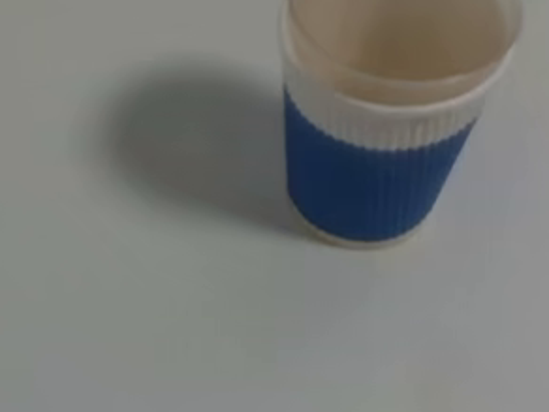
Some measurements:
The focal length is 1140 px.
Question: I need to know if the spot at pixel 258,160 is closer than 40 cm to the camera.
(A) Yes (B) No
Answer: (A)

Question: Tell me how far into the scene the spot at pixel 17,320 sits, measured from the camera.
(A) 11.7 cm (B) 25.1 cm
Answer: (B)

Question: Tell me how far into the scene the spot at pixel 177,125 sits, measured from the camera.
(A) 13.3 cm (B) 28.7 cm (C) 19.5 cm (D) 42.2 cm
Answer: (B)

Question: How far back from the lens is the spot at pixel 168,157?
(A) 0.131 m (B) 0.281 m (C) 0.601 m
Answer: (B)

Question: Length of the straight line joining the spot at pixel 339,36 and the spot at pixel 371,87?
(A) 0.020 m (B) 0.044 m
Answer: (A)

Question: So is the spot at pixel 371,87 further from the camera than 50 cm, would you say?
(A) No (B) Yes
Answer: (A)

